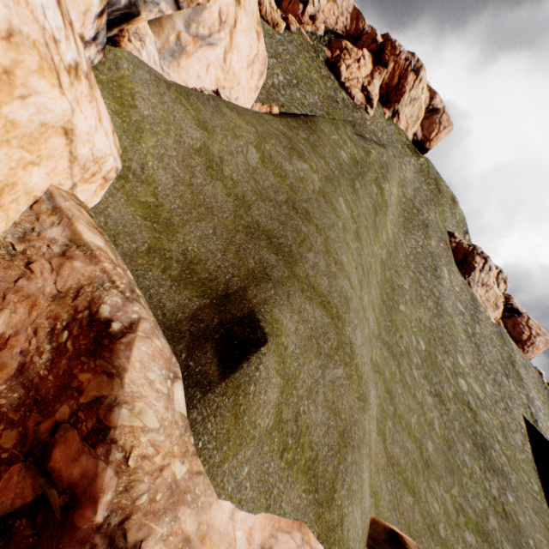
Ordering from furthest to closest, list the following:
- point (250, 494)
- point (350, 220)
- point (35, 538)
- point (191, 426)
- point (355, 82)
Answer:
point (355, 82) → point (350, 220) → point (250, 494) → point (191, 426) → point (35, 538)

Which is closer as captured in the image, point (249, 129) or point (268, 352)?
point (268, 352)

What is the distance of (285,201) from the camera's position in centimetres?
1291

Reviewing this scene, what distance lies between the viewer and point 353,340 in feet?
35.3

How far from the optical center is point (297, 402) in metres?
8.12

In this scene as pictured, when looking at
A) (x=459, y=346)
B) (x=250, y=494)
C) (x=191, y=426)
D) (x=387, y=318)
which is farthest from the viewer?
(x=459, y=346)

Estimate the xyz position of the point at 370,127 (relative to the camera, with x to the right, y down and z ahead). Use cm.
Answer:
(1698, -2611, 4872)

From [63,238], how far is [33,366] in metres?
2.54

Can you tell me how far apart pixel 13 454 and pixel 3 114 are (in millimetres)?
5246

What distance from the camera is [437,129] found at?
6312cm

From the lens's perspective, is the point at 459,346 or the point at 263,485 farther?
the point at 459,346

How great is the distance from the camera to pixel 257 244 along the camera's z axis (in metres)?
10.4

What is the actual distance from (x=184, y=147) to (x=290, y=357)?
8340 mm

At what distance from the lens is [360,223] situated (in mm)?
19484

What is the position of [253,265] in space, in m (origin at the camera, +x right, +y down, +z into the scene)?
(-0.73, -0.31, 9.59)

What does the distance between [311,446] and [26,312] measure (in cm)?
778

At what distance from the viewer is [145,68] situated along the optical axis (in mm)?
9805

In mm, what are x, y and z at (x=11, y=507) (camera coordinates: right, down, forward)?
(-3747, 3319, 3912)

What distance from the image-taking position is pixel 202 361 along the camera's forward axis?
6.69 m

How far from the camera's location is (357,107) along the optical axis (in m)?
50.1

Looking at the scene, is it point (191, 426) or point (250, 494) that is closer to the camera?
point (191, 426)

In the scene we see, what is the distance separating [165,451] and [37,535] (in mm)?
1761

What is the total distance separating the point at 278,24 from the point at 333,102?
13742 mm
